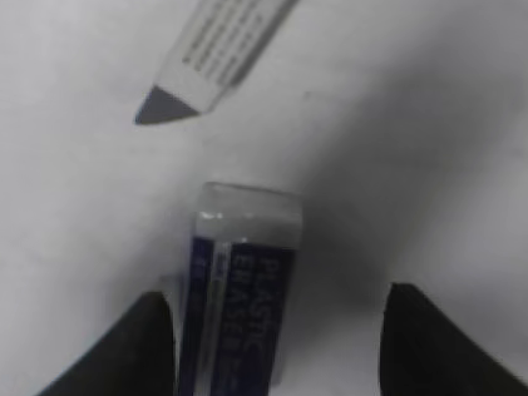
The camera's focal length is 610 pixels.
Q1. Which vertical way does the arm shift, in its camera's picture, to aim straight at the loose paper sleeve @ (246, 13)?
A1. Up.

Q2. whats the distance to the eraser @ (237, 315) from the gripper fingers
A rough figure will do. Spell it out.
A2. One centimetre.

